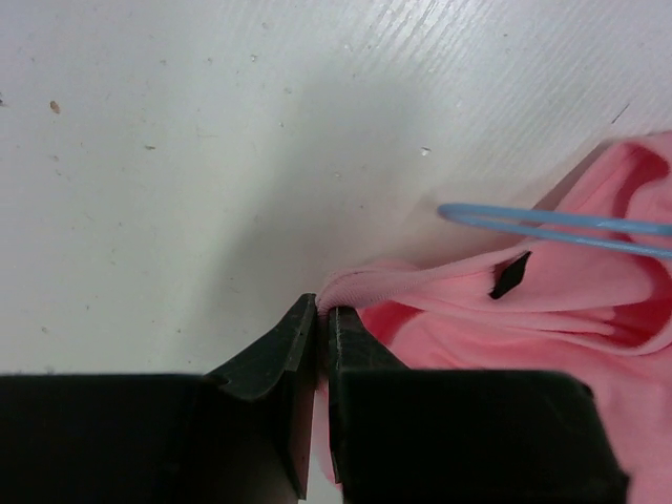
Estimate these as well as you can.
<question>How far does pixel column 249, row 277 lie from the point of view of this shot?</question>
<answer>21.1 cm.</answer>
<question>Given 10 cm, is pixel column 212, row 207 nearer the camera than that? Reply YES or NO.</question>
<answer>NO.</answer>
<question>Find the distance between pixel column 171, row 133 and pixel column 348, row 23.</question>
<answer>9.2 cm.</answer>
